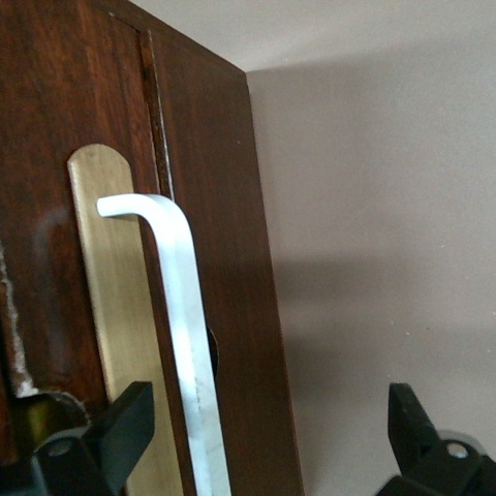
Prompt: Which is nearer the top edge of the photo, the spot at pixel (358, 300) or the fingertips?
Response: the spot at pixel (358, 300)

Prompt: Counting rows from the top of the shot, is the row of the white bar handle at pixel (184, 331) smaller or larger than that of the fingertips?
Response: smaller

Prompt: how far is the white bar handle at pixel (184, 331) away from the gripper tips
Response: 5 centimeters

